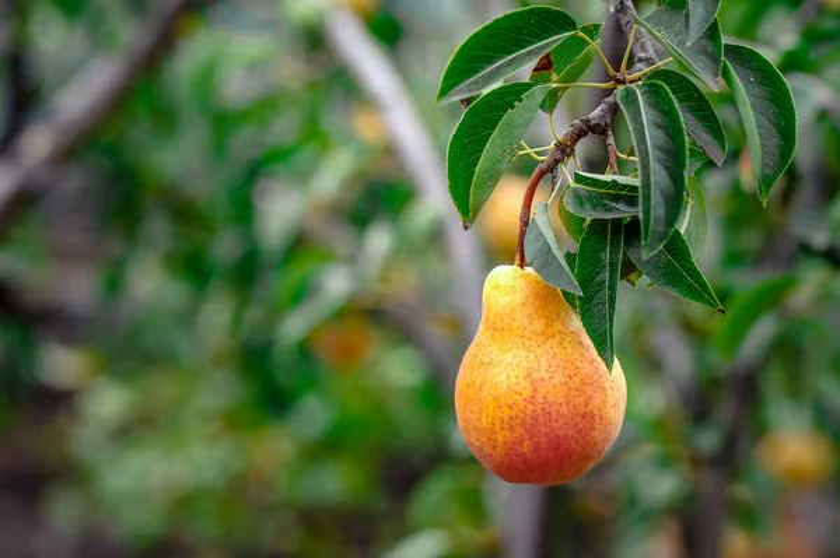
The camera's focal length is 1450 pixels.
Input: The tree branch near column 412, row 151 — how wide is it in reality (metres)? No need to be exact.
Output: 0.03
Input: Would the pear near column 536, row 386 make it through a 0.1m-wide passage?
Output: Yes
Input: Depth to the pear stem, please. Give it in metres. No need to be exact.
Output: 0.70
